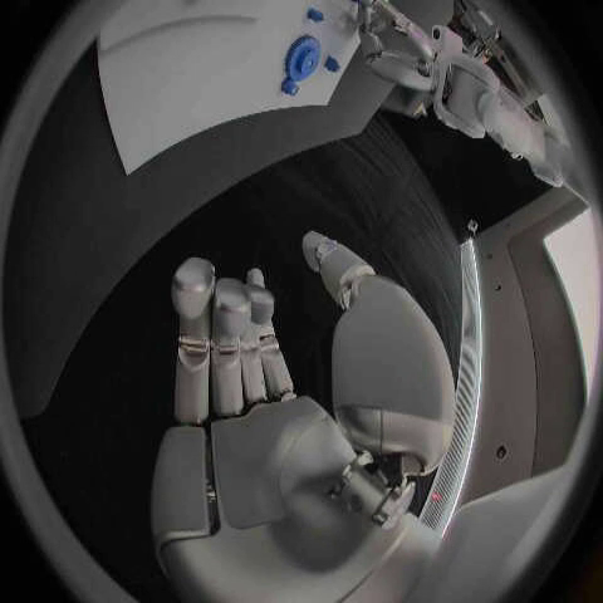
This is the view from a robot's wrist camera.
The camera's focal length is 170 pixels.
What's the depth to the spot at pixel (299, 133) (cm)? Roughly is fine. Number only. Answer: 34
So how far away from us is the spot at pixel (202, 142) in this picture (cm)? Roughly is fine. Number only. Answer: 17
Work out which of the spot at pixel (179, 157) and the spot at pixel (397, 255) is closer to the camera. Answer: spot at pixel (179, 157)
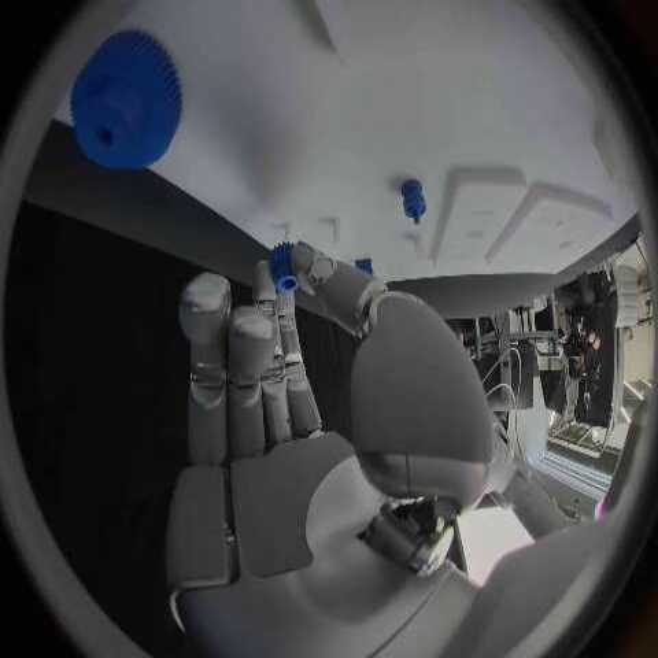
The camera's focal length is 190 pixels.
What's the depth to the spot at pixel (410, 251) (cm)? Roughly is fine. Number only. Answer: 17
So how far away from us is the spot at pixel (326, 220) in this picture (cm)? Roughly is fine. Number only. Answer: 14
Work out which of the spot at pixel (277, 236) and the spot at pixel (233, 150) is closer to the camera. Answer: spot at pixel (233, 150)
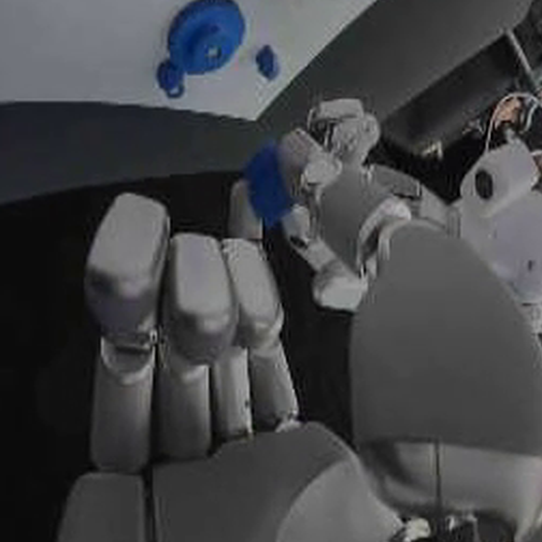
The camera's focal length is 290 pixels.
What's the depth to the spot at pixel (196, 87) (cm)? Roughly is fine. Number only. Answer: 25
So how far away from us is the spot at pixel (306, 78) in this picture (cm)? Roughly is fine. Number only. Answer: 34
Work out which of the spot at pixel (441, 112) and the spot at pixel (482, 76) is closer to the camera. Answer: spot at pixel (482, 76)
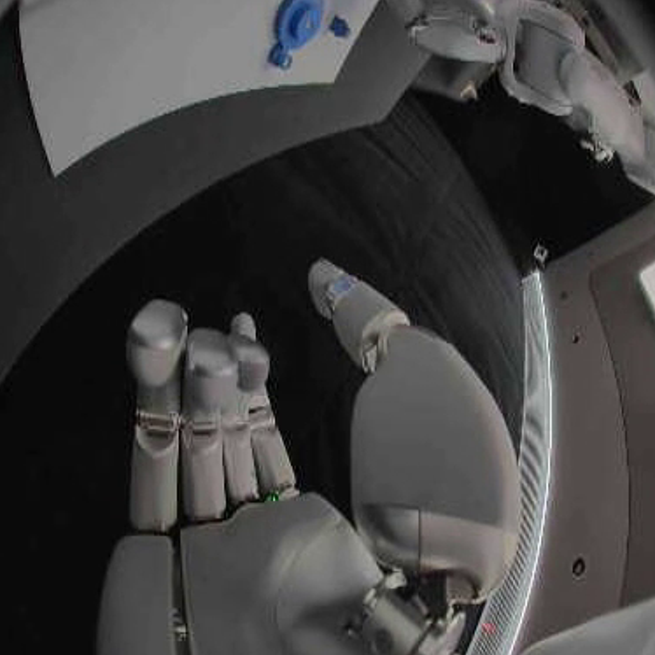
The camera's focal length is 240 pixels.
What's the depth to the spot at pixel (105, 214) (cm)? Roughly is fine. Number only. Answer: 17
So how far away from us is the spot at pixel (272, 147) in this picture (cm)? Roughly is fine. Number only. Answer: 38
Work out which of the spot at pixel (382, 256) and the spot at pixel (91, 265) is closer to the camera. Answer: spot at pixel (91, 265)
